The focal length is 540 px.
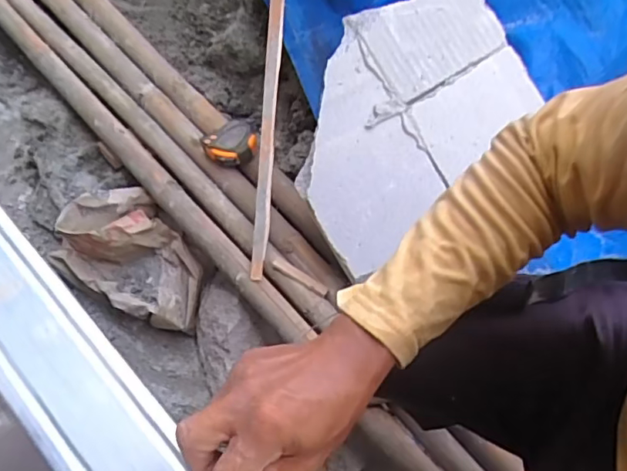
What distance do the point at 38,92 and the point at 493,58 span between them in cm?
93.2

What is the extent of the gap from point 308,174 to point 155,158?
1.138 feet

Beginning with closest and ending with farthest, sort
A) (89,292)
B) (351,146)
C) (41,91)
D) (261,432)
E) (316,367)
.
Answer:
(261,432) < (316,367) < (351,146) < (89,292) < (41,91)

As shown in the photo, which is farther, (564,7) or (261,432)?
(564,7)

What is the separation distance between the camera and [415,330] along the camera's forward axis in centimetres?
34.1

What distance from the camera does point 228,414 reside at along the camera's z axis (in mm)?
307

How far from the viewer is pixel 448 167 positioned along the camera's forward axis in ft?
2.68

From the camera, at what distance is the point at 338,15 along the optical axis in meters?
0.94

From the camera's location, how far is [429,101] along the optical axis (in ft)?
2.68

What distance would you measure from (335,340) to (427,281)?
70mm

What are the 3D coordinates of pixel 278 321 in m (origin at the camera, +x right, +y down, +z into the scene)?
(-0.054, 0.135, 0.844)

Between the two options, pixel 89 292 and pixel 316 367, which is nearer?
pixel 316 367

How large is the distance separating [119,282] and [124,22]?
581mm

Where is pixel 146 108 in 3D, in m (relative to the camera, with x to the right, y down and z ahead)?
(-0.329, -0.251, 1.061)

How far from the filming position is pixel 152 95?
1.07 meters

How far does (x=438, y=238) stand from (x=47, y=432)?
28.5 cm

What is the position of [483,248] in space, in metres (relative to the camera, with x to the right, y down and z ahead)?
(0.112, 0.008, 0.354)

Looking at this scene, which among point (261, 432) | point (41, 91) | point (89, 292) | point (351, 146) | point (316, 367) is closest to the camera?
point (261, 432)

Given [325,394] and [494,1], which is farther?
[494,1]

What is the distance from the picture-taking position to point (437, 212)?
376 mm

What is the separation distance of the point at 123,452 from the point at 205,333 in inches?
24.88

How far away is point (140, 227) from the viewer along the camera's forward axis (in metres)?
0.96

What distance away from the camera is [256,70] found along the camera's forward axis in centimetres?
110.8
